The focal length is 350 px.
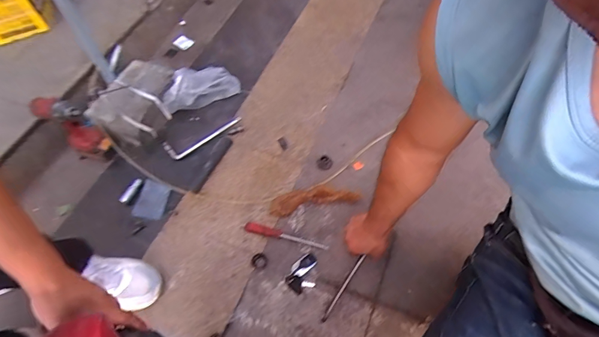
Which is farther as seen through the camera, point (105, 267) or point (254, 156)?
point (254, 156)

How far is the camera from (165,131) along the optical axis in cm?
114.7

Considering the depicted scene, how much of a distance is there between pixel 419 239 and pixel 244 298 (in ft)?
1.500

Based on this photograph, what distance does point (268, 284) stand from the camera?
0.861 meters

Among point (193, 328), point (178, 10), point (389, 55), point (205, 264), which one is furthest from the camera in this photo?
point (178, 10)

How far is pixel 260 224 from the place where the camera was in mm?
945

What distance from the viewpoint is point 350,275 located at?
0.797m

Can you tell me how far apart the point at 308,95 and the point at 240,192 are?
43.2cm

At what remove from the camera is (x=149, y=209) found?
100.7 cm

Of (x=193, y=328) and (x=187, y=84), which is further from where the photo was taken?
(x=187, y=84)

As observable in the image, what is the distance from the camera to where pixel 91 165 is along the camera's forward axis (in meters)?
1.080

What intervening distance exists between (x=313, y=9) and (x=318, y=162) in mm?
787

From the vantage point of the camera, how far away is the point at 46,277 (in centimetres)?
46.8

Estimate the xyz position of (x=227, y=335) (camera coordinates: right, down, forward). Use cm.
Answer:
(-16.4, 38.2, 81.0)

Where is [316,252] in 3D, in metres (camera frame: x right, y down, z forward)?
(0.043, 0.210, 0.891)

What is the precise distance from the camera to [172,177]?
107.5 cm

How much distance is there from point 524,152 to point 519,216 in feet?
0.615

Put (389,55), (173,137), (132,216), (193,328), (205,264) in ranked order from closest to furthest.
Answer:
(193,328) → (205,264) → (132,216) → (173,137) → (389,55)

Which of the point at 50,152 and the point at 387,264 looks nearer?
the point at 387,264

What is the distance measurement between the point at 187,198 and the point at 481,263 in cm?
76.5

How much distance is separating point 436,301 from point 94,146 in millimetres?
1008

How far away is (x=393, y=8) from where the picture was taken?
140.0cm

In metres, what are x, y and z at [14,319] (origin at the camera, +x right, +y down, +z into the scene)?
(-0.764, 0.403, 0.948)
